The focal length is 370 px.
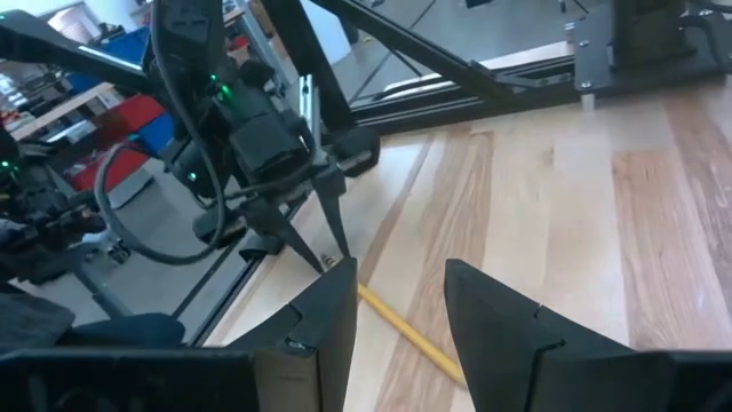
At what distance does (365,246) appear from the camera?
347mm

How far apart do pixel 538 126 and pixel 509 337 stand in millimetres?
366

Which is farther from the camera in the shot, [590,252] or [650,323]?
[590,252]

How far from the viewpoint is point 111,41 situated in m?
2.705

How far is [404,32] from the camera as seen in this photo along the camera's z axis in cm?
41.0

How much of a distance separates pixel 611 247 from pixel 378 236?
0.185 meters

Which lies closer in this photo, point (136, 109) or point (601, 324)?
point (601, 324)

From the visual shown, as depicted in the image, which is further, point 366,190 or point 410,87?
point 410,87

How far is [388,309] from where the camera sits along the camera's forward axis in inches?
10.88

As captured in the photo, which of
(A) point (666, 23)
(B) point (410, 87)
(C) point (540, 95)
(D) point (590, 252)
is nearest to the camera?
(D) point (590, 252)

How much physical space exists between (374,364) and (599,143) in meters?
0.269

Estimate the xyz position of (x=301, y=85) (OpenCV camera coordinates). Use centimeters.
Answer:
(-8.7, -16.2, 48.9)

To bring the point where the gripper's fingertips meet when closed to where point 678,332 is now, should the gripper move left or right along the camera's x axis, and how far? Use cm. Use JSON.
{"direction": "right", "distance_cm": 15.2}

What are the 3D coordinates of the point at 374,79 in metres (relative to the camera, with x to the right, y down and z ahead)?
(0.064, -1.161, 3.347)

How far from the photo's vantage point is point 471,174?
36.6cm

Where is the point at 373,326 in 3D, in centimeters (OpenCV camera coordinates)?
(0.4, 8.7, 27.3)

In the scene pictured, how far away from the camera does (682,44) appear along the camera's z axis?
1.099 feet

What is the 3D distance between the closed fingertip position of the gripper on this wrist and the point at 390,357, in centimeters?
16.1

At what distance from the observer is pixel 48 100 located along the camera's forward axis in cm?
252.4

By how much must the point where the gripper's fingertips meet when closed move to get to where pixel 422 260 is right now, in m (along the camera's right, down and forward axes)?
(0.035, 0.024, 0.195)

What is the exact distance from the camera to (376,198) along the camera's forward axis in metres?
0.400

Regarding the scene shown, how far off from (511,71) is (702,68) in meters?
0.191

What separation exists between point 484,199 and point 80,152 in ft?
11.821

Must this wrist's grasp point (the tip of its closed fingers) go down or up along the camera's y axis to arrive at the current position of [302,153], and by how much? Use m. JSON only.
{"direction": "up", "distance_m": 0.063}

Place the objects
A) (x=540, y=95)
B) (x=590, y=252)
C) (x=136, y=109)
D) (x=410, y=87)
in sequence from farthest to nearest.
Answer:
(x=136, y=109), (x=410, y=87), (x=540, y=95), (x=590, y=252)

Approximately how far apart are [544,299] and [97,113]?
11.586 ft

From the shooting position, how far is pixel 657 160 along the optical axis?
11.25 inches
